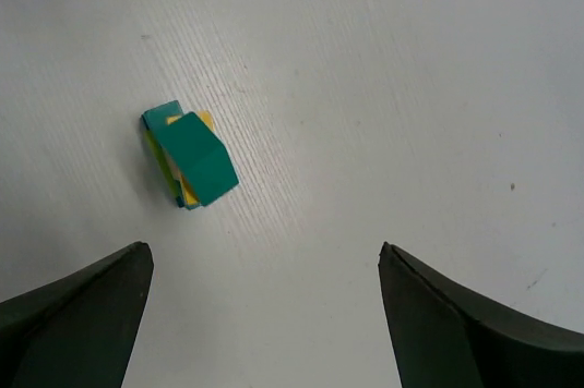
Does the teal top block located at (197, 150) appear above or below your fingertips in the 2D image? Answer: above
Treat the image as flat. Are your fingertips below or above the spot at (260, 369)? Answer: above
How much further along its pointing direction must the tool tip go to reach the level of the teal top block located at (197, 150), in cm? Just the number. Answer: 8.2
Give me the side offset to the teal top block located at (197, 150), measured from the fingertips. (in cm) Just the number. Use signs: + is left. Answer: +3.9
